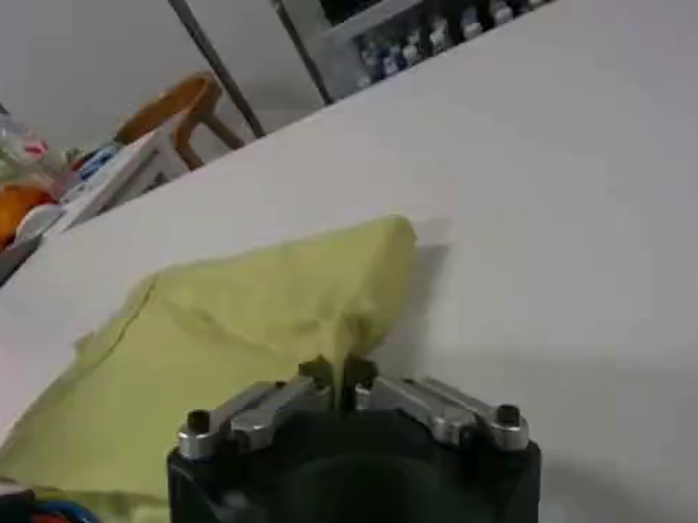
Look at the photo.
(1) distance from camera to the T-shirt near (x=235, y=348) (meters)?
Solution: Around 0.287 meters
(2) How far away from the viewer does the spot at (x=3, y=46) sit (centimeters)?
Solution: Around 204.1 centimeters
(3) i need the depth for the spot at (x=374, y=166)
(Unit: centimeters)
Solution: Around 38.9 centimeters
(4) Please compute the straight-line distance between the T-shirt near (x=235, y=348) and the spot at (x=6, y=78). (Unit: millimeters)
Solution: Around 2604 millimeters
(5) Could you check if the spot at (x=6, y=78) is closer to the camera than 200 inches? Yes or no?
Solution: Yes
